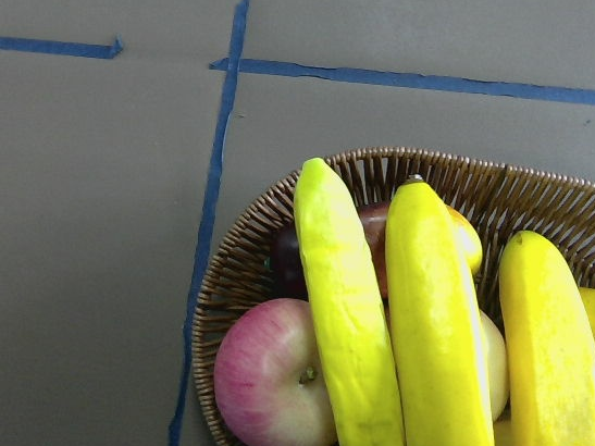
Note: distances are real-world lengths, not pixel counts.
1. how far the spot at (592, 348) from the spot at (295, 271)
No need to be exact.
15 cm
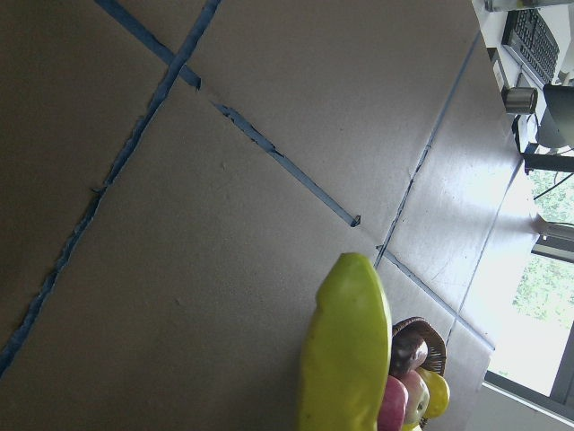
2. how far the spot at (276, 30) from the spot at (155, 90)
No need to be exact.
13 cm
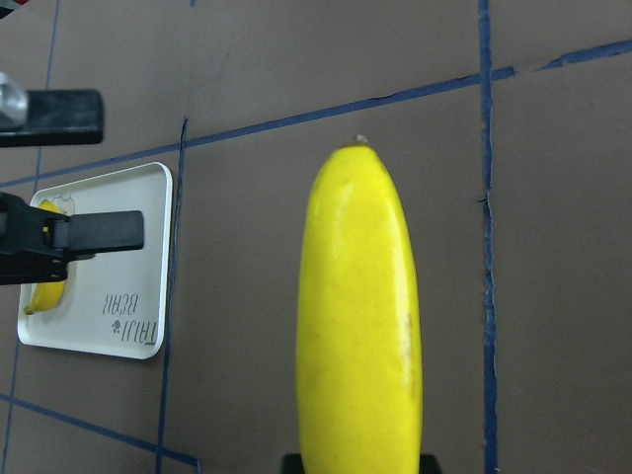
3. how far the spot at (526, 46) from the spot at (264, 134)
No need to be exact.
29 cm
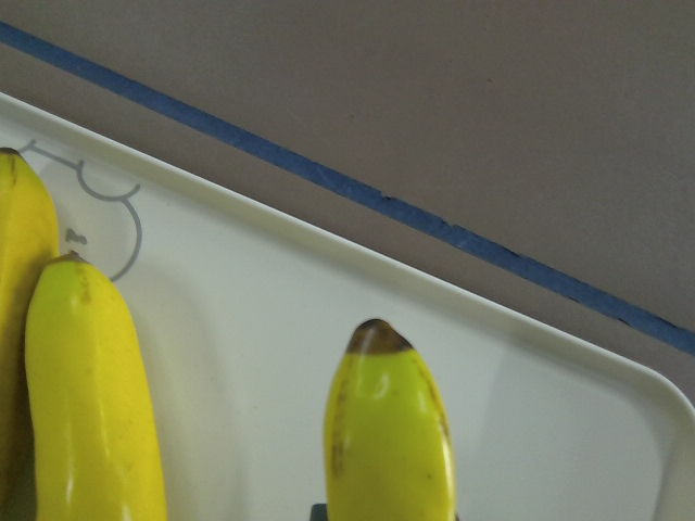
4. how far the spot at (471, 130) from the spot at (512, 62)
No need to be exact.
4 cm
